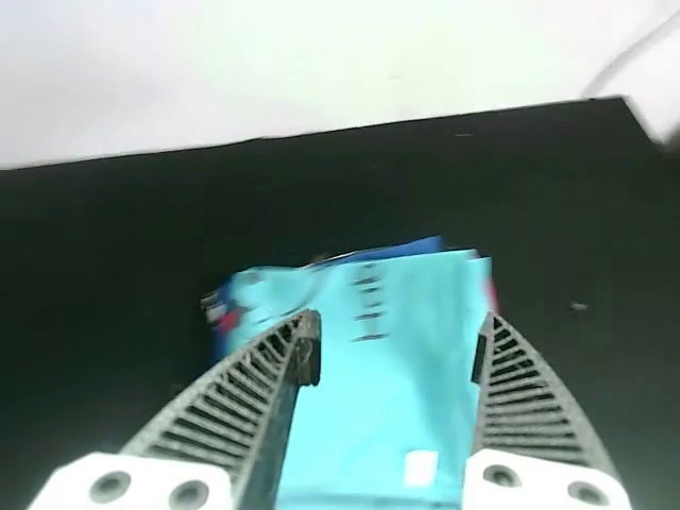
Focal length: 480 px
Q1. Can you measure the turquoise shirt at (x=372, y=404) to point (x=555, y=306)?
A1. 195 mm

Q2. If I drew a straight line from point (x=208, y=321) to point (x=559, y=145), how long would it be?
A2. 404 mm

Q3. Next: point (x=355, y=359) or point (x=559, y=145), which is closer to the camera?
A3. Point (x=355, y=359)

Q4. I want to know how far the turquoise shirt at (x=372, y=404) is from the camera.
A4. 328 mm

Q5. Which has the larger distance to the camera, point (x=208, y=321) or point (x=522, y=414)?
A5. Point (x=208, y=321)

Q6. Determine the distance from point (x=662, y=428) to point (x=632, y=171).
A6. 269 mm

